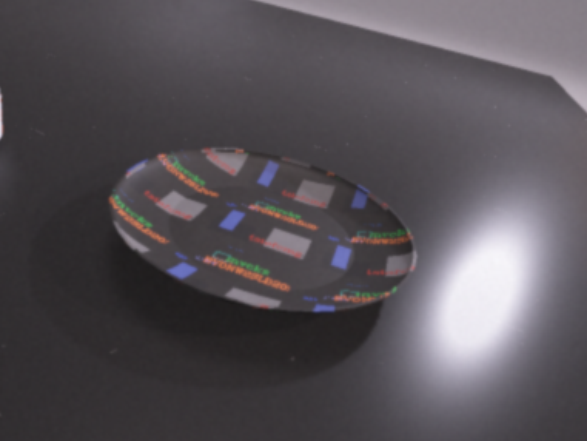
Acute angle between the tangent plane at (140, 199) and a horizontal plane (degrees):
23
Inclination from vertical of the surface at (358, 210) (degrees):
67
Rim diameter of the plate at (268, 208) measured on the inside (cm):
15.9
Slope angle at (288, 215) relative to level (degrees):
0
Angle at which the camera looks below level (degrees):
28
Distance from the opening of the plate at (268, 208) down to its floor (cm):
1.4
